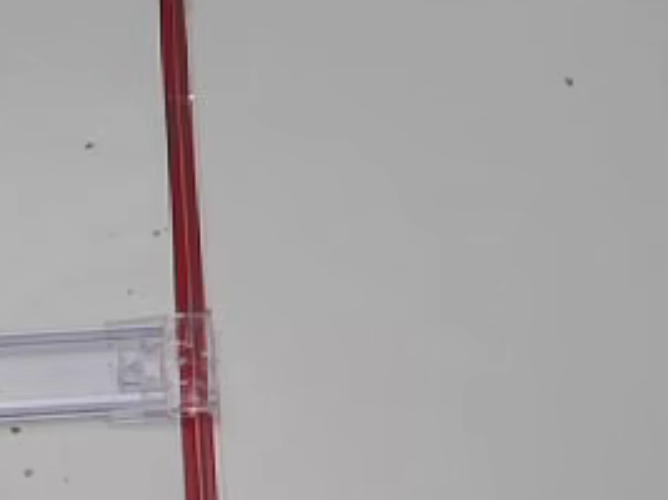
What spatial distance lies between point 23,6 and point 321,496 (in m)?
0.25

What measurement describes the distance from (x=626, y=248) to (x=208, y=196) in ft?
0.47

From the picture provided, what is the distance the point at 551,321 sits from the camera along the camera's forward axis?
0.41m

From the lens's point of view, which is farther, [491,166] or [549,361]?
[491,166]

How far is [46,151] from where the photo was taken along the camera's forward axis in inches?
17.62

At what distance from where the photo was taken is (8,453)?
368mm

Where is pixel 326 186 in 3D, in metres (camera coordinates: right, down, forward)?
(-0.003, -0.023, 0.441)

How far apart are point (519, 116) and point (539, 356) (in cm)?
10.7

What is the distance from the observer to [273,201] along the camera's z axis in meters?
0.44

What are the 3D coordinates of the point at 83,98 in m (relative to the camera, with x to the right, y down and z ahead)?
(-0.096, -0.059, 0.467)

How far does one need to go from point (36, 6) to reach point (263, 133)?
0.391 feet

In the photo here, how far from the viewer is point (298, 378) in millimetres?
389

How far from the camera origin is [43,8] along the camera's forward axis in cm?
49.8

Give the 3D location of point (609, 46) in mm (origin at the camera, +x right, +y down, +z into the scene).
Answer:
(103, -77, 491)

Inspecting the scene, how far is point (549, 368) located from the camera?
15.63 inches

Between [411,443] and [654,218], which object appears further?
[654,218]

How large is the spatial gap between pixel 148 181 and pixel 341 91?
0.274 ft

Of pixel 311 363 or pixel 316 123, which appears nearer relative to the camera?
pixel 311 363

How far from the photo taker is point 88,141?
1.485 feet

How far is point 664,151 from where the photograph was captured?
458 millimetres

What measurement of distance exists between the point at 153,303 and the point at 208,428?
0.05 meters
